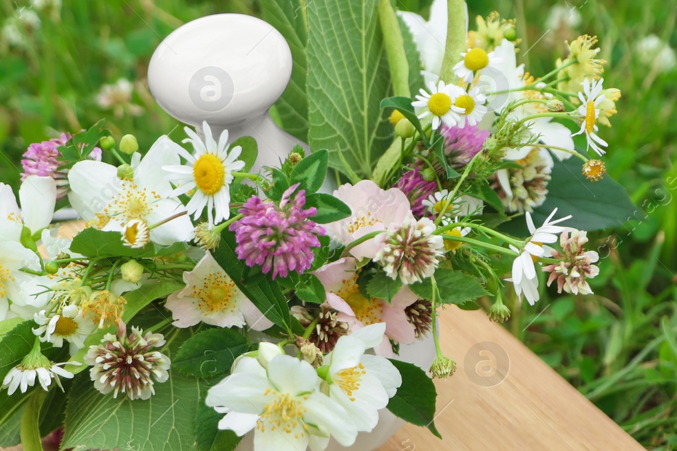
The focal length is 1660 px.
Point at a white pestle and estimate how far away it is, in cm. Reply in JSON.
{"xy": [226, 80], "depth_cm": 50.6}
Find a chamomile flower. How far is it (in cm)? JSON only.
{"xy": [206, 174], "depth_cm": 48.0}
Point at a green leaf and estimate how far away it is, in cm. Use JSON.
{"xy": [349, 58], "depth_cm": 54.3}
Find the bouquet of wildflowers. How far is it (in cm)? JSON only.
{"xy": [267, 247], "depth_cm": 46.9}
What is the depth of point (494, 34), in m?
0.54
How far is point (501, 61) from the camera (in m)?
0.53
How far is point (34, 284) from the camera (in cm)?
49.9
